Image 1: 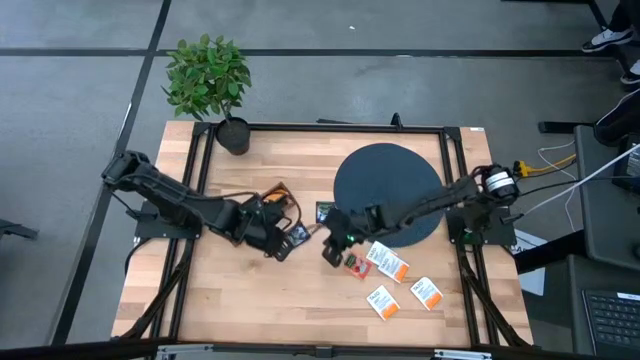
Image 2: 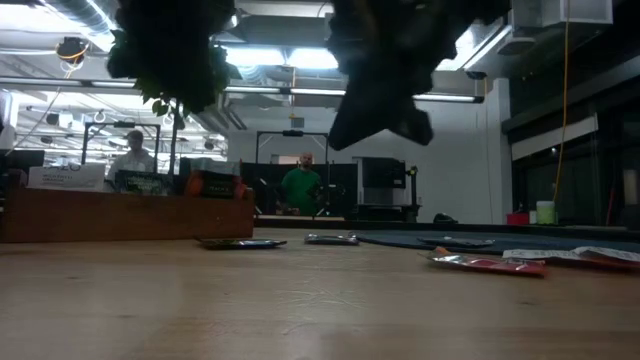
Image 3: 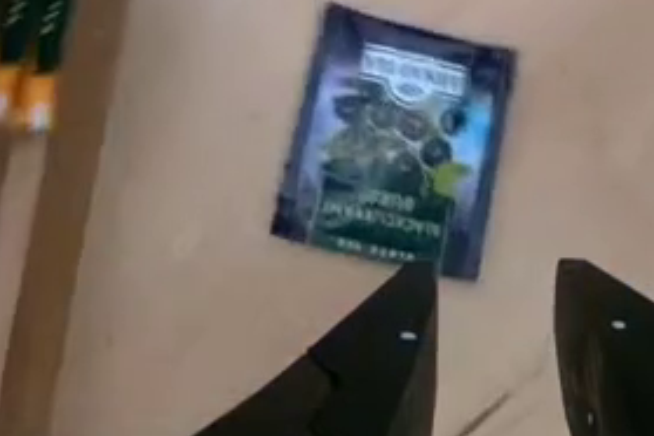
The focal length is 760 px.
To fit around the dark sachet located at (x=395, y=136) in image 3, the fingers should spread 6.4 cm.
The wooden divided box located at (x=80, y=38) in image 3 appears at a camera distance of 17.5 cm.
